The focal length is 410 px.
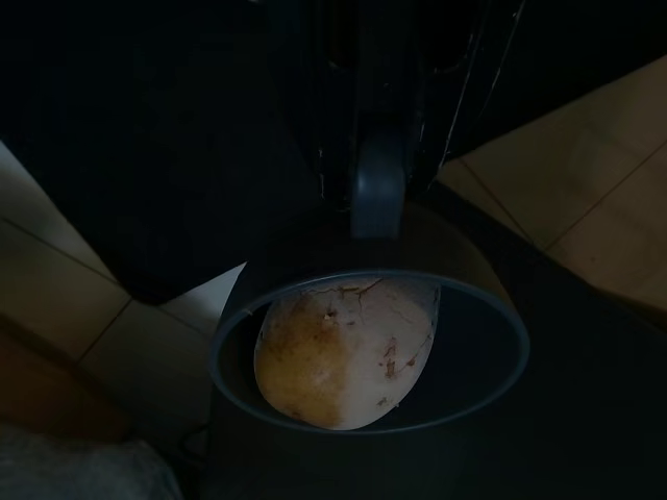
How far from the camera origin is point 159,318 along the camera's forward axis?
2.481ft

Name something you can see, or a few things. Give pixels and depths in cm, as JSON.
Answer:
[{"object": "bun", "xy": [344, 348], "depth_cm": 11.0}]

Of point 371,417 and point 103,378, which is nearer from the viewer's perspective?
point 371,417

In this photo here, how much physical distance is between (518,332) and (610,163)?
92.0cm

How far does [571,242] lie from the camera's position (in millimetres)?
881

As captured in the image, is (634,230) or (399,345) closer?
(399,345)

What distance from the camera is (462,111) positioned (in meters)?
0.068

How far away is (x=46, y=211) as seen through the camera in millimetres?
632

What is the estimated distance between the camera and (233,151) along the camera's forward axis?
0.649 metres

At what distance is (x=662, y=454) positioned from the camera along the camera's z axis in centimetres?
23.7

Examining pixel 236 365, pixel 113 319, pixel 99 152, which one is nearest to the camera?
pixel 236 365

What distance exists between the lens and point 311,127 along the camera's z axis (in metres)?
0.068

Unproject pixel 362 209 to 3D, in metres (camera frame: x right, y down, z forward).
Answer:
(0.005, -0.009, 0.075)

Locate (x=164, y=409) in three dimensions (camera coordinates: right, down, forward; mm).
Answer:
(-361, 322, 856)

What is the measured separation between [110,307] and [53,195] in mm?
215

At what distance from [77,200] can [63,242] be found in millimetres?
79

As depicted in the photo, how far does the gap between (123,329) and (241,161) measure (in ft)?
1.269

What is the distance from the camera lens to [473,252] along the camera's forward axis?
9.9cm
